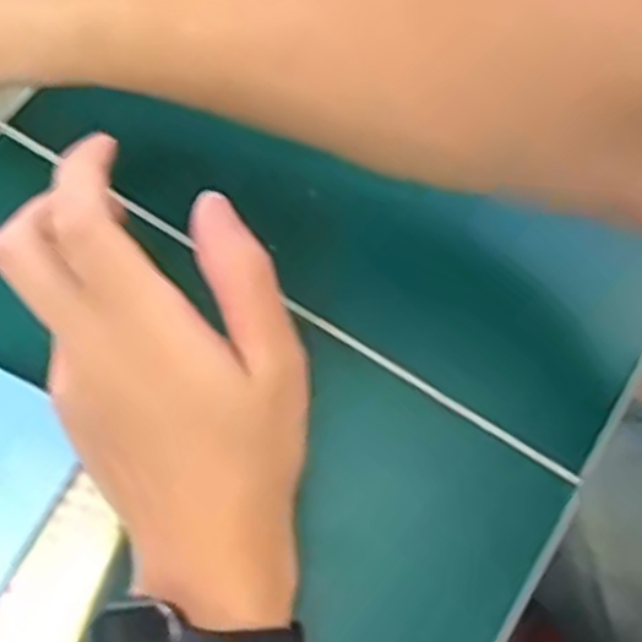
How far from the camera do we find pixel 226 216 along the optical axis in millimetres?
302

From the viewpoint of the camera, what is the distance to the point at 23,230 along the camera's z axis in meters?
0.288

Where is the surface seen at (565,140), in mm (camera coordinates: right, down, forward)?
(79, -60, 306)

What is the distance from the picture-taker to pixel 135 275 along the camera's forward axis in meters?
0.283

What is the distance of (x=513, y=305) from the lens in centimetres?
45.9

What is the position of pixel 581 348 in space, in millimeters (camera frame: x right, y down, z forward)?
(123, 12, 454)

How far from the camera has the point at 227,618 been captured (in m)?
0.295

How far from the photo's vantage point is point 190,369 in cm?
28.9

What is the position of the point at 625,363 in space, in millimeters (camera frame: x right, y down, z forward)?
(141, 18, 448)

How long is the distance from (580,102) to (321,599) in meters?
0.205

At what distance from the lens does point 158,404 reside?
291mm

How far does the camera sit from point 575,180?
1.022ft

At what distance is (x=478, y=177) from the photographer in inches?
12.95
